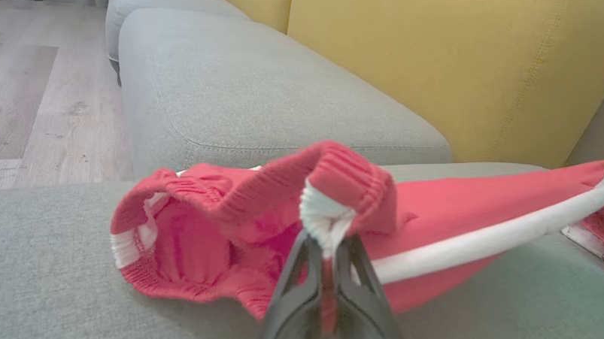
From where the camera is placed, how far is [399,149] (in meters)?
0.66

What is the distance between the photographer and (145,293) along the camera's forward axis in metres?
0.20

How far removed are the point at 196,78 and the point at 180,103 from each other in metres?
0.10

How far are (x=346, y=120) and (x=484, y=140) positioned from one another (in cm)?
31.0

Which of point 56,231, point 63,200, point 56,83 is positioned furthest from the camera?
point 56,83

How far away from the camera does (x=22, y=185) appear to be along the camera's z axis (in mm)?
897

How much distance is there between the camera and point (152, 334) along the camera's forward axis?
0.608 ft

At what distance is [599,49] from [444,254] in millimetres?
806

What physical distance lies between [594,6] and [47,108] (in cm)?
152.0

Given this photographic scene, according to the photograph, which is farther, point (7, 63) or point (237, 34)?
point (7, 63)

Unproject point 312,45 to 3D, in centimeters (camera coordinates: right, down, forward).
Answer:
(4.0, -44.3, 137.8)

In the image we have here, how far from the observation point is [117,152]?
1.12 metres

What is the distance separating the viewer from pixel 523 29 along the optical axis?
0.67 meters

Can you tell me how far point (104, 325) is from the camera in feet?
0.61

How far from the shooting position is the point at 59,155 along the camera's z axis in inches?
41.05

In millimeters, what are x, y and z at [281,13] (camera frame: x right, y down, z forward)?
(-81, -639, 1600)

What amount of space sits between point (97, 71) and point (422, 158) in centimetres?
155.6

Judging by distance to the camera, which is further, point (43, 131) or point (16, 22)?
point (16, 22)

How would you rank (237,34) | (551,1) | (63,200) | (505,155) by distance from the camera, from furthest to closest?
(237,34) → (505,155) → (551,1) → (63,200)

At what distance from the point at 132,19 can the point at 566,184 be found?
1.31 metres

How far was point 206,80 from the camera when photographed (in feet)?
2.24

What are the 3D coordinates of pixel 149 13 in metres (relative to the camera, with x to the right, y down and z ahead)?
(-0.478, -0.486, 1.233)

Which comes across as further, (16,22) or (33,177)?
(16,22)
